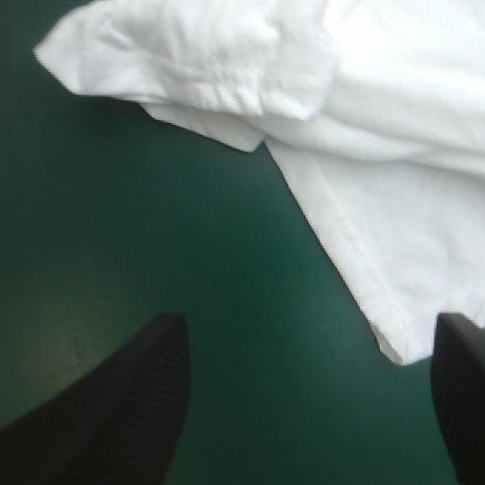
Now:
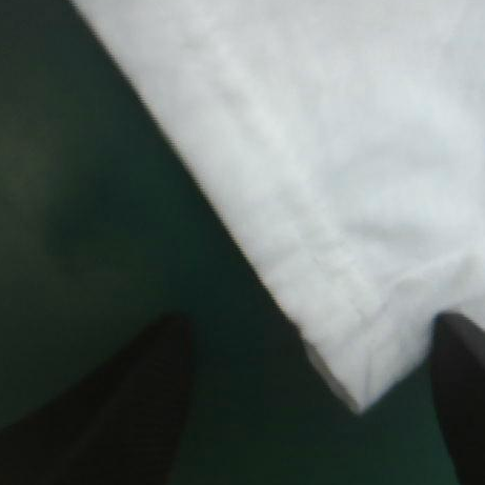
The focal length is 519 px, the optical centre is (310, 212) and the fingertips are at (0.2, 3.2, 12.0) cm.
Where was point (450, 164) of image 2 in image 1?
[434, 262]
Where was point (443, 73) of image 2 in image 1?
[427, 228]
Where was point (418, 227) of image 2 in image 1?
[424, 287]
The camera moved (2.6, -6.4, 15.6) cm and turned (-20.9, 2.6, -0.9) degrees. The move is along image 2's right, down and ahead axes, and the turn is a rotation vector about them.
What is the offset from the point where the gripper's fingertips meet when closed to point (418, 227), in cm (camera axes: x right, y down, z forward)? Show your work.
In image 1: (424, 287)
Lens distortion: small
Corrected for the turn = (424, 287) rotated by (20.9, -2.6, 0.9) degrees = (401, 97)
Parallax in y = 97 − 227 = -130 px
Pixels from centre = 97 − 212 = -115 px
Depth = (focal length × move down − pixels from centre × move ahead) / parallax = (519 × (-6.4) − (-115) × 15.6) / (-130) = (-3321.6 − (-1794)) / (-130) = -1527.6 / (-130) = 11.8 cm
Right of the camera = (x − centre x) × depth / focal length = (418 − 310) × 11.8 / 519 = 2.5 cm
Down from the camera = (y − centre y) × depth / focal length = (227 − 212) × 11.8 / 519 = 0.3 cm
Offset = (right, down, depth) − fingertips = (2.5, 0.3, 11.8) − (0.2, 3.2, 12.0) = (2.3, -2.9, -0.2) cm
Between the fingers? no
